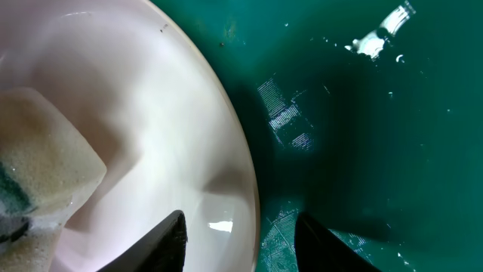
What is the projected distance from the fingertips to the tray at [362, 136] along the approach direction? Give it in m.
=> The approach-axis offset between the TCP and the tray at [362, 136] is 0.010 metres.
What is the projected distance from the fingertips to the plate at [151, 98] along the approach direction? Give it in m.
=> The approach-axis offset between the TCP and the plate at [151, 98] is 0.040 metres.
Where's the plate at [151, 98] relative to the claw, left or right?
=> The plate at [151, 98] lies to the gripper's left.
What left/right and up/down correction puts the tray at [362, 136] dead ahead of the jaws? Give it in m.
=> Before approaching the tray at [362, 136], the arm must first move 0.045 metres to the right and 0.033 metres up.
Tell me the up/down offset of the plate at [151, 98] relative to the end effector's line of sight in the wrist image. Give it in m.
=> Relative to where the jaws point in the wrist view, the plate at [151, 98] is 0.039 metres up.
